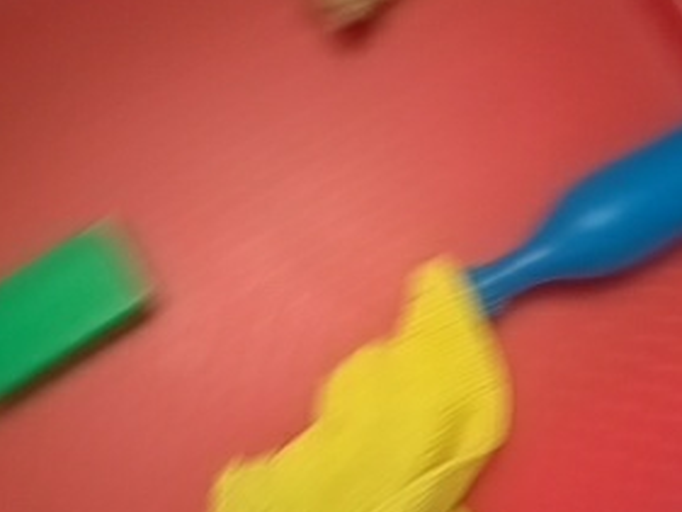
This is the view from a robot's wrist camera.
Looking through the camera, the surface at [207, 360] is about 257 mm away.
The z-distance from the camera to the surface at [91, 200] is 266 mm.
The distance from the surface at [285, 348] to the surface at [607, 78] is 144 mm.
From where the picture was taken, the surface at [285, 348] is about 258 mm away.
